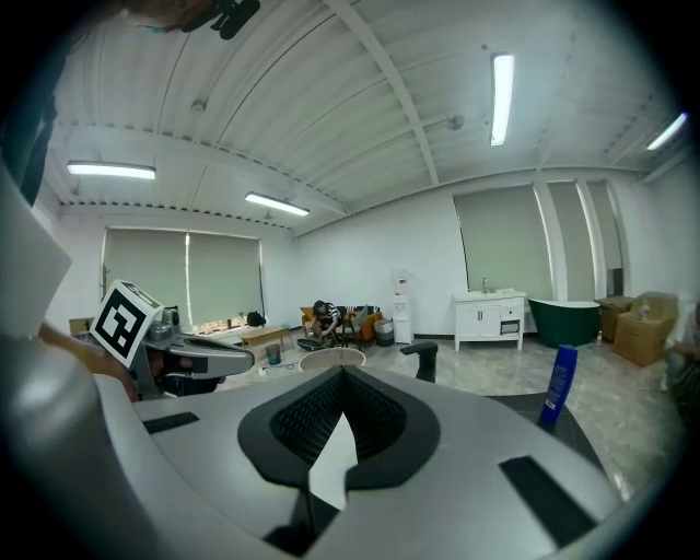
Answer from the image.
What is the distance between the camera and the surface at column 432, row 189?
2.51 m

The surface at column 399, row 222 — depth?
2.89 m

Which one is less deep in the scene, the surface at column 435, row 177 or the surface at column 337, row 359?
the surface at column 337, row 359

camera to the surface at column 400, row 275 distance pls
2.73 m

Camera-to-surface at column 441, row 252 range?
2.52 m

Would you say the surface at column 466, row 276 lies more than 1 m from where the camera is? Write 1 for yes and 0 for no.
1

